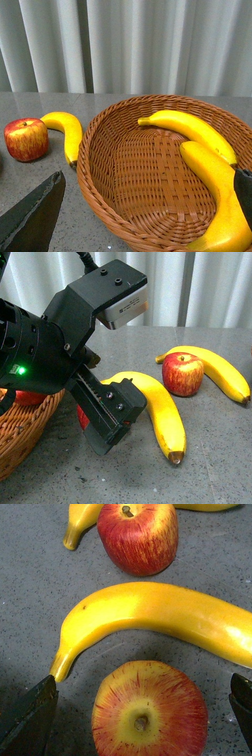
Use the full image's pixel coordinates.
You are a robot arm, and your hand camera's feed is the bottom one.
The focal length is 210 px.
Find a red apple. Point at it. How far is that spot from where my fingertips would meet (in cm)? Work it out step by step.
Where the fingertips would meet: pixel (138, 677), depth ≈ 10.2 cm
Red apple: pixel (148, 714), depth ≈ 10.4 cm
Forward = object depth - fingertip depth = 10.4 - 10.2 = 0.2 cm
Right of the fingertips ≈ 0.5 cm
Down from the fingertips ≈ 1.9 cm
Straight-line distance = sqrt(forward^2 + right^2 + down^2) = sqrt(0.2^2 + 0.5^2 + 1.9^2) = 2.0 cm
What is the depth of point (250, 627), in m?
0.141
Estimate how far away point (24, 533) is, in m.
0.291
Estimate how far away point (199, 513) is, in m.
0.224
